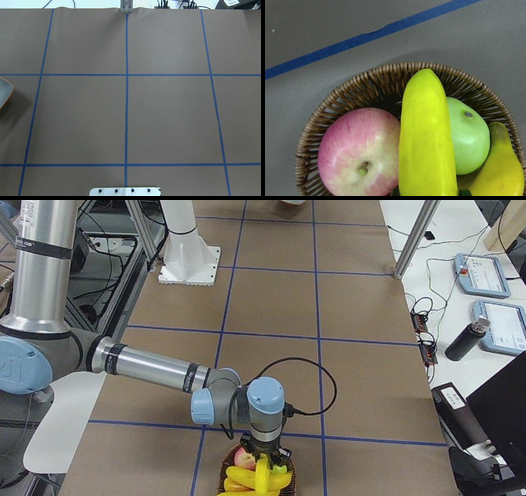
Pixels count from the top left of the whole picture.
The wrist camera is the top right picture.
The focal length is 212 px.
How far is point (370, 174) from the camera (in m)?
0.169
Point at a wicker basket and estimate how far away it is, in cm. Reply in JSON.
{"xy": [334, 100], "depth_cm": 19.8}
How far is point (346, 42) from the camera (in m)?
0.227
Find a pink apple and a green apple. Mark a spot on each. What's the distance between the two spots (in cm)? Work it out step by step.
Pink apple: pixel (357, 150), depth ≈ 16.6 cm
Green apple: pixel (467, 131), depth ≈ 18.2 cm
Gap across the image ≈ 9.1 cm
Depth gap = 18.2 − 16.6 = 1.6 cm
Distance = √(gap across the image² + depth gap²) = √(9.1² + 1.6²) = 9.2 cm
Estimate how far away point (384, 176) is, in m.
0.167
